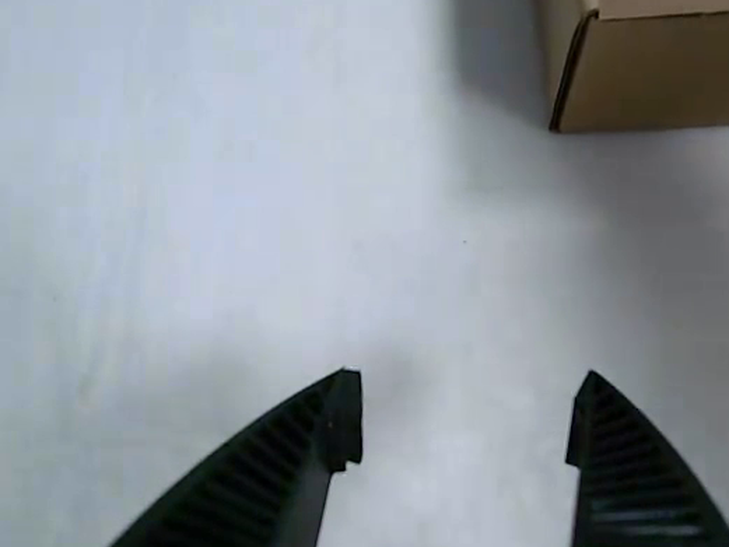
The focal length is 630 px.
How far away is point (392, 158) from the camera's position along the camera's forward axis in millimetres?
202

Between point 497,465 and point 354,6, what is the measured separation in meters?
0.162

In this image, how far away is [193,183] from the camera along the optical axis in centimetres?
20.6

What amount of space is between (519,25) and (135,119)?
134mm

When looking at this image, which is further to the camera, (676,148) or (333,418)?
(676,148)

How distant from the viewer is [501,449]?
6.48 inches

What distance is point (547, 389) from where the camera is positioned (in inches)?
6.66

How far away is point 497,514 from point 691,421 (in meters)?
0.057

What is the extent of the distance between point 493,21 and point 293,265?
0.359 feet

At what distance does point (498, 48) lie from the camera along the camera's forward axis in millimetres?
214

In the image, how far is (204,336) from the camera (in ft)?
0.609

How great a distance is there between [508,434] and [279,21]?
0.526ft

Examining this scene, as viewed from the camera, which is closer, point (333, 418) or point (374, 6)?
point (333, 418)

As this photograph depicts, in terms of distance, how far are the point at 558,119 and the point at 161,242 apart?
12.8cm

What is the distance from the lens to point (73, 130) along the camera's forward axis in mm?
219

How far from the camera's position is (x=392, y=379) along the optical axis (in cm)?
17.5

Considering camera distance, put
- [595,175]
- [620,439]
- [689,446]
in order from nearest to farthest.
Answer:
[620,439], [689,446], [595,175]

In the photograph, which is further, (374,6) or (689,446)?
(374,6)

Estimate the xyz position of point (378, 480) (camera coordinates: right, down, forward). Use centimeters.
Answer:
(0.4, 5.5, 16.5)

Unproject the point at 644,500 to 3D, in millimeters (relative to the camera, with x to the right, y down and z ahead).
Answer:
(40, 33, 89)

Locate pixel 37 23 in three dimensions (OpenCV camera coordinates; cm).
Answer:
(-11.9, -9.1, 24.0)

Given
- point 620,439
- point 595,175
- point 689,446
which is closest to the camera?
point 620,439

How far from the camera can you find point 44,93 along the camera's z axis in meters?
0.227
